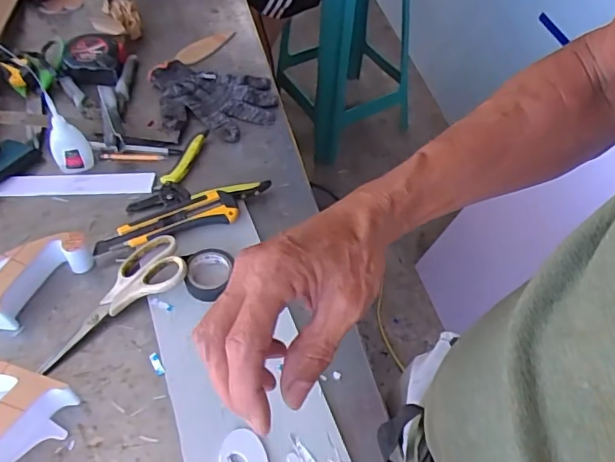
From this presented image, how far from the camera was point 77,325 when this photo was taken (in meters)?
0.554

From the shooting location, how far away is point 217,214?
0.628 metres

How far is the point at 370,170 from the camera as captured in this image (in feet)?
5.808

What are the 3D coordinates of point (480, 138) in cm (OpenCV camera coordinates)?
(11.5, -6.1, 35.2)

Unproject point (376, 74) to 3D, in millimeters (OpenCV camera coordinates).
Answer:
(272, -616, 2082)

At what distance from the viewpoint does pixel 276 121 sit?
762 millimetres

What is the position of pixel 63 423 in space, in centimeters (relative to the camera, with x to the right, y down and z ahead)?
(-22.7, 17.9, 49.3)

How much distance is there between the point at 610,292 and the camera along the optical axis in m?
0.256

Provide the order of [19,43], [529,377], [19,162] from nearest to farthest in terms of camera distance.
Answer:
[529,377] < [19,162] < [19,43]

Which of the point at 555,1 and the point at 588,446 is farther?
the point at 555,1

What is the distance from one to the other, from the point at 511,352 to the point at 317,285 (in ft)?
0.343

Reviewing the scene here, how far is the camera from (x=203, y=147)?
71.8 centimetres

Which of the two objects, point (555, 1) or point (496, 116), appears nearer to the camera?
point (496, 116)

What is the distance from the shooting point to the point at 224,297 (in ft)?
0.958

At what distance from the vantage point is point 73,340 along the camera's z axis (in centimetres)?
54.3

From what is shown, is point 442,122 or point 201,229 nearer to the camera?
point 201,229

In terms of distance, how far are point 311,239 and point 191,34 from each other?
708mm

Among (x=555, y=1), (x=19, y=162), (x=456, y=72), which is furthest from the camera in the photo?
(x=456, y=72)

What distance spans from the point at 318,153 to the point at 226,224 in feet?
3.564

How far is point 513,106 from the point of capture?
0.366 meters

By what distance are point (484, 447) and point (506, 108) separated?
22.2 centimetres

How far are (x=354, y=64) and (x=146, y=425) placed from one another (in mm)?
1738

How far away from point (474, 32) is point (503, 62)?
154 mm
